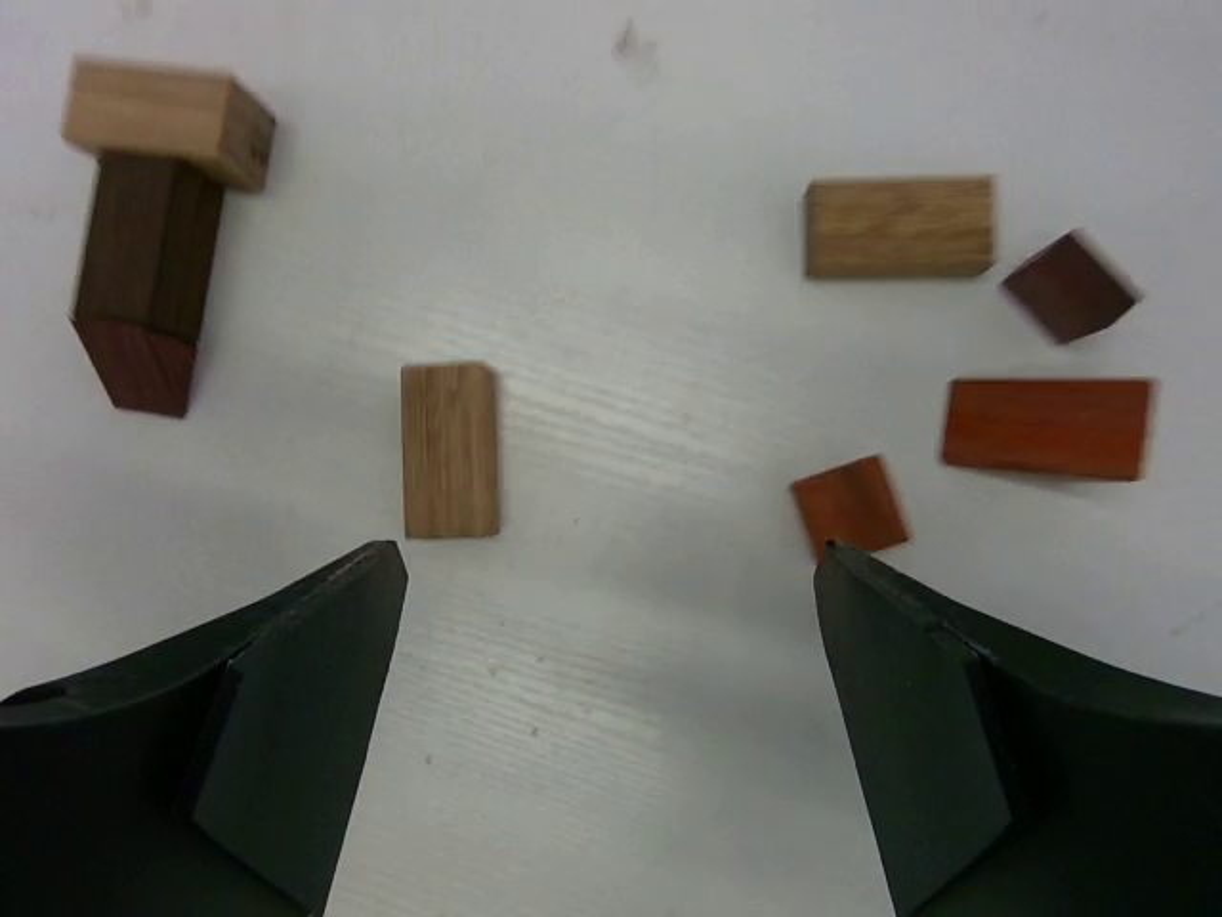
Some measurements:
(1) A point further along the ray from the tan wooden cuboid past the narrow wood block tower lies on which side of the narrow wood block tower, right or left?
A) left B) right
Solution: A
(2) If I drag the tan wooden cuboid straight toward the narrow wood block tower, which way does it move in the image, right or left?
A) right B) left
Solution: B
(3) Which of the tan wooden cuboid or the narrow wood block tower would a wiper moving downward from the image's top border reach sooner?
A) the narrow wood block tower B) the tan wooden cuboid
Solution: A
